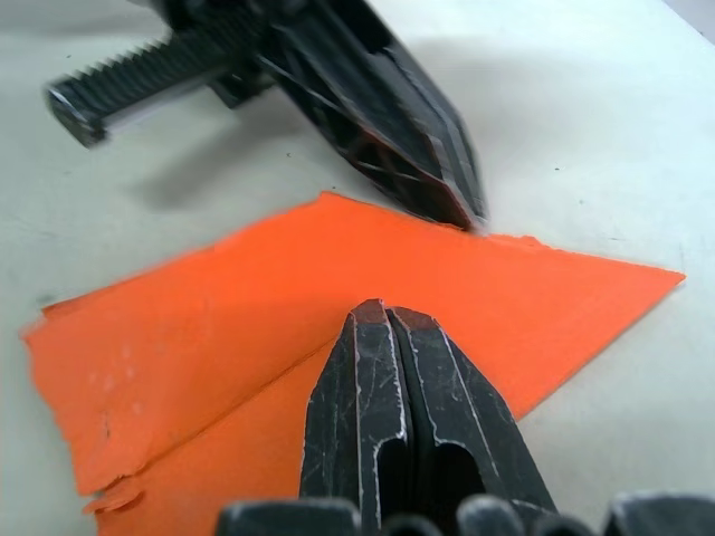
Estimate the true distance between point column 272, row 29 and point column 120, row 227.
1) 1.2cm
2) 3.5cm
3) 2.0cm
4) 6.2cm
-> 4) 6.2cm
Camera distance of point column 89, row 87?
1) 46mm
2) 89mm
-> 2) 89mm
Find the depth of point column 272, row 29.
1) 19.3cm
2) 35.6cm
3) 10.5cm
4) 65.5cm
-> 3) 10.5cm
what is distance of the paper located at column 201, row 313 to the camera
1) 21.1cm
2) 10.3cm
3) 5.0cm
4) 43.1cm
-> 2) 10.3cm
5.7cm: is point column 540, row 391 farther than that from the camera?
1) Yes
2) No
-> 1) Yes
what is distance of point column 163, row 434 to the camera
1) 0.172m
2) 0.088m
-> 2) 0.088m
